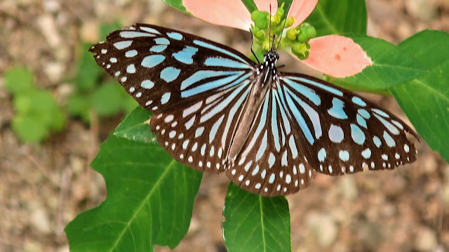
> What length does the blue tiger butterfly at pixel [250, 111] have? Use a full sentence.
The span of the blue tiger butterfly at pixel [250, 111] along its longest direction is 8.8 cm.
